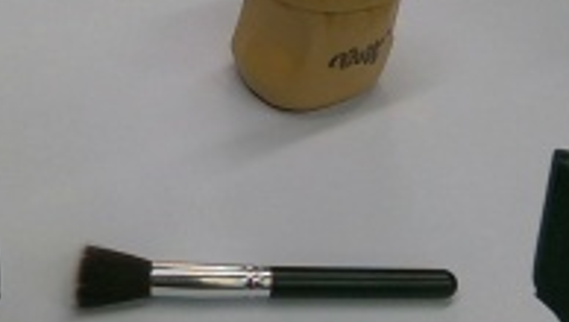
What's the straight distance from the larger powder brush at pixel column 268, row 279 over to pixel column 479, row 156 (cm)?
14.0 cm
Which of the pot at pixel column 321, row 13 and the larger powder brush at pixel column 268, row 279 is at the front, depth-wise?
the larger powder brush
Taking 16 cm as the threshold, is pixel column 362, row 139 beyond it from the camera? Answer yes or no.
yes
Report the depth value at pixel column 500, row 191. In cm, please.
31.2 cm
